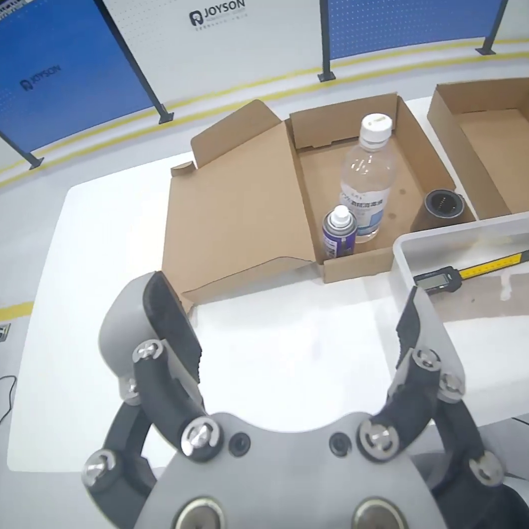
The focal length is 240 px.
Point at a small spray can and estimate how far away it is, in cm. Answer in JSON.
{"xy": [340, 223], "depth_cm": 28.7}
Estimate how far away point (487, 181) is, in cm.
33.6
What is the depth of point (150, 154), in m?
1.947
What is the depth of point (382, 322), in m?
0.335
